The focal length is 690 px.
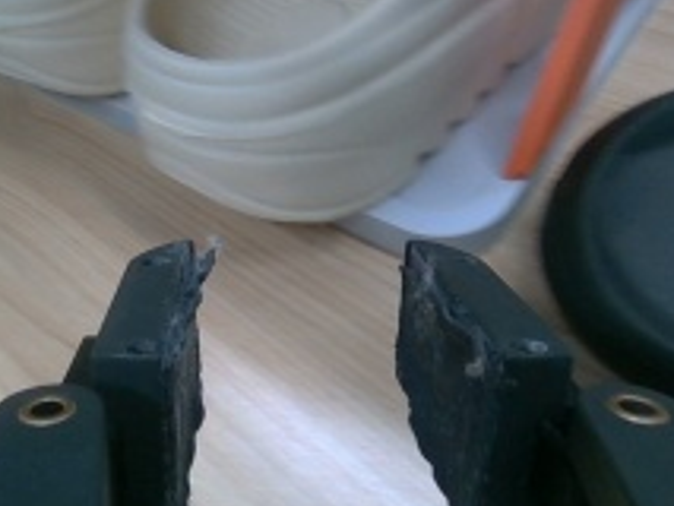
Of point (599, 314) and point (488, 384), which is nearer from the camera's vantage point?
point (488, 384)

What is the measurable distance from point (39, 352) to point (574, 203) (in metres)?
0.15

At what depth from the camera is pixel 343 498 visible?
16.3cm

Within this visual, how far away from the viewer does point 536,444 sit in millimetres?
78

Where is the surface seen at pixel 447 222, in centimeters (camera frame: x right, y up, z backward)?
(3.0, 0.8, -19.5)

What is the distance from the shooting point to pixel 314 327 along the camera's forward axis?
19.1 centimetres

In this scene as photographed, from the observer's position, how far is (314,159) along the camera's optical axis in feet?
0.57

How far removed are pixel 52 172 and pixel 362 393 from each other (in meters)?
0.14

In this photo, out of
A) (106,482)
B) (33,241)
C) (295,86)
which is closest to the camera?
(106,482)

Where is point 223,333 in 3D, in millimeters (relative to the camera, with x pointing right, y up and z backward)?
(-33, -23, -193)

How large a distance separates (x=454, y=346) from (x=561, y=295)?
0.10 m

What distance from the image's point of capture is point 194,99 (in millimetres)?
165

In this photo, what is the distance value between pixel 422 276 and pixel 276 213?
94 mm

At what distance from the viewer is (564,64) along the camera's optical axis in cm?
18.8

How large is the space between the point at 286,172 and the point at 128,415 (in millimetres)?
111

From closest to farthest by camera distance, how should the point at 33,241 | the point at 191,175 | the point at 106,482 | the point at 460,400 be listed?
the point at 106,482
the point at 460,400
the point at 191,175
the point at 33,241

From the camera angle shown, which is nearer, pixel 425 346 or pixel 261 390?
pixel 425 346

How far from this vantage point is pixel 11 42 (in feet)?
0.71

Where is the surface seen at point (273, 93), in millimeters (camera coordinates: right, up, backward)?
(-15, 38, -162)

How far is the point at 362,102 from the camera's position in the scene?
0.17 meters

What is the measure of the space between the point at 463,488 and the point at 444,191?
0.13m

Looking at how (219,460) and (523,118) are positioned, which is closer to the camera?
(219,460)

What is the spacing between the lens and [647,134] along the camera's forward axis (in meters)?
0.19
